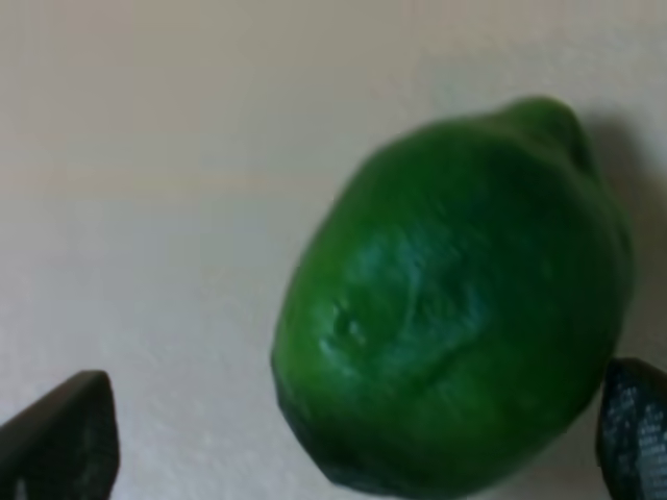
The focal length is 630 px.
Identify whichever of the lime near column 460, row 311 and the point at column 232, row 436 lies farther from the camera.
point at column 232, row 436

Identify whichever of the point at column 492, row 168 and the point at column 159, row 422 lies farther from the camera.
point at column 159, row 422

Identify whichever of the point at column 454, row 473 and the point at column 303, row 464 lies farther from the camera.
point at column 303, row 464

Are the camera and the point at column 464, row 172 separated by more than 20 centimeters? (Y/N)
N.

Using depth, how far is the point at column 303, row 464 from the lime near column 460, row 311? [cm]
11.0

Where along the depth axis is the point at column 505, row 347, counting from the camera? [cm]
10.4

